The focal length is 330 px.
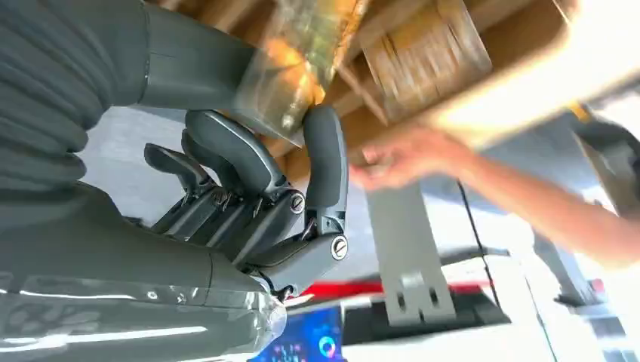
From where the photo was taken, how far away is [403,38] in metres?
0.173

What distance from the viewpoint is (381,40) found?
6.93 inches
